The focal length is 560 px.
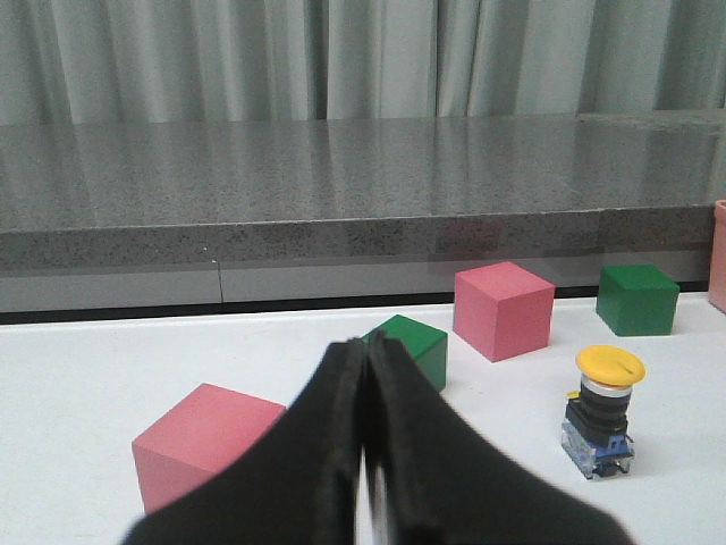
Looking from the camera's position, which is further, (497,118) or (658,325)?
(497,118)

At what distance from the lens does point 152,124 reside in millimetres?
1025

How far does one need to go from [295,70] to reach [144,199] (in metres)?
0.550

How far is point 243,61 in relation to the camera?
103.4cm

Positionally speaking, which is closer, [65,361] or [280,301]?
[65,361]

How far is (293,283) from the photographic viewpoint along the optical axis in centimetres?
55.9

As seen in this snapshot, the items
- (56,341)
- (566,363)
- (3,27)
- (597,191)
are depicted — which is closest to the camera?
(566,363)

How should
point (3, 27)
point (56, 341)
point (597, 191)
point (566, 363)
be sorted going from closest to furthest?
point (566, 363)
point (56, 341)
point (597, 191)
point (3, 27)

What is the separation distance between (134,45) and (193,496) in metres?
1.103

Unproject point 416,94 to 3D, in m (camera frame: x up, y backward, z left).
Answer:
(0.292, -1.057, -0.100)

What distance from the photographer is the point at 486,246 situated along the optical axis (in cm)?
54.5

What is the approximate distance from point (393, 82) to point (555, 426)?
80.1cm

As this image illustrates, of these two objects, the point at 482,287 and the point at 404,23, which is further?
the point at 404,23

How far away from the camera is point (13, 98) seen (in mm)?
1024

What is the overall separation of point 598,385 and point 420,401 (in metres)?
0.288

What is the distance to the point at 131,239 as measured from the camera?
51.7 cm

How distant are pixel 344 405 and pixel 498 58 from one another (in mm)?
1068

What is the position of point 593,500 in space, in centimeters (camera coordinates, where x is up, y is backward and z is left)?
(-15.0, -33.9, -13.8)

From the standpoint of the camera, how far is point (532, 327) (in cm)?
47.6

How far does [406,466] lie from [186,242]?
1.599 ft

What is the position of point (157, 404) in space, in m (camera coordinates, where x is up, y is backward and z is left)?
(-0.118, -0.428, 0.157)

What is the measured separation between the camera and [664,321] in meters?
0.500

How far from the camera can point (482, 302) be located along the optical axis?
46.8 centimetres
